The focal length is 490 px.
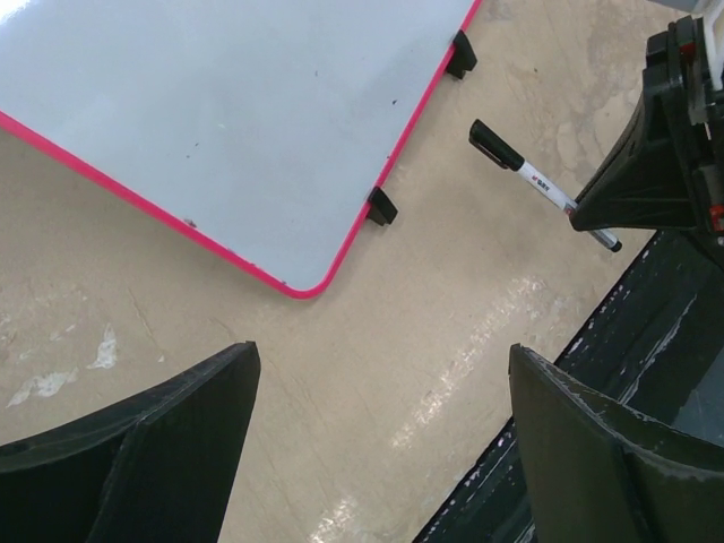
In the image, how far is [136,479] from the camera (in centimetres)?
8.3

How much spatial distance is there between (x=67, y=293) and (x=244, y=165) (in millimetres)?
155

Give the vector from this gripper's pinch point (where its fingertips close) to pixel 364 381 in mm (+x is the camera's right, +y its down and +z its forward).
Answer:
(-3, 57, 215)

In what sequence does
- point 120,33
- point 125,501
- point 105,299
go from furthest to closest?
point 105,299 → point 120,33 → point 125,501

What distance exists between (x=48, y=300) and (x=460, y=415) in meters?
0.30

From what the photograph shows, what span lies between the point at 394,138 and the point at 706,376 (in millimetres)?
345

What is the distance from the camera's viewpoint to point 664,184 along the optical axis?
0.26 meters

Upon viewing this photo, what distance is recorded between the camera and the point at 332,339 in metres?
0.36

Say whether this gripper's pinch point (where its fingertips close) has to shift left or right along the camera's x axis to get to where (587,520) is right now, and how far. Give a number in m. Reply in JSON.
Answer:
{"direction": "right", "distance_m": 0.032}

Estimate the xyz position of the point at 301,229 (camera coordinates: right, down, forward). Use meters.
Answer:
(-0.039, -0.028, 0.323)

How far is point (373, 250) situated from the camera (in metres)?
0.38

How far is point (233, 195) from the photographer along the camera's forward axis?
11.54 inches

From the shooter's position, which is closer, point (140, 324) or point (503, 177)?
point (140, 324)

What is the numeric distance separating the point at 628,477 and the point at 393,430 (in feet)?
1.01

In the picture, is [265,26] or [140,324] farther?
[140,324]

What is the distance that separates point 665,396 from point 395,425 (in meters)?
0.24

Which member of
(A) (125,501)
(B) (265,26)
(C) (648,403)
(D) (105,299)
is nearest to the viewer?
(A) (125,501)

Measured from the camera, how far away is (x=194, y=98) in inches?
10.66

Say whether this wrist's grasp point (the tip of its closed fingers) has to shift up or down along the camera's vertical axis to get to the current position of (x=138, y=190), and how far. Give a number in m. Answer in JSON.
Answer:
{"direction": "up", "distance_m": 0.067}

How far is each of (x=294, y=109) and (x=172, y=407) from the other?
24.7 centimetres

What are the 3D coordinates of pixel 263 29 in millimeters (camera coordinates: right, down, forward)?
(-57, -141, 289)

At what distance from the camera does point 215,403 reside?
116 millimetres

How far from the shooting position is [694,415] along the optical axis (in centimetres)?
39.5

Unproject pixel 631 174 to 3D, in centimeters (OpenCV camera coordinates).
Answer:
(15.6, -5.6, 26.7)

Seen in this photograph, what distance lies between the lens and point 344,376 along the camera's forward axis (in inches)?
14.22

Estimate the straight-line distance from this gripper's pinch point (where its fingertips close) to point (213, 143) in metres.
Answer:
0.19
